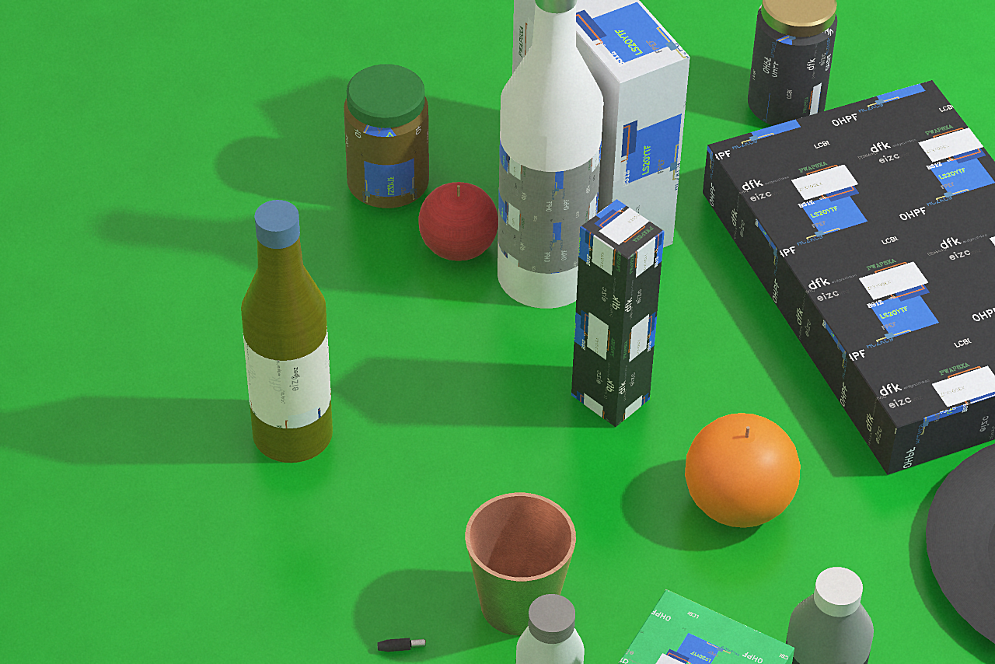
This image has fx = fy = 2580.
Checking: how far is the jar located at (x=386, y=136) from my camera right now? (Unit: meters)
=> 2.02 meters
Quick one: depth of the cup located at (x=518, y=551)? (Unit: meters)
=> 1.82 meters
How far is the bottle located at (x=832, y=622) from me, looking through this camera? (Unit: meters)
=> 1.66 meters
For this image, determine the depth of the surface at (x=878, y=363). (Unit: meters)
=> 1.90 meters
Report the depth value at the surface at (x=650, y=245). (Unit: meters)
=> 1.81 meters
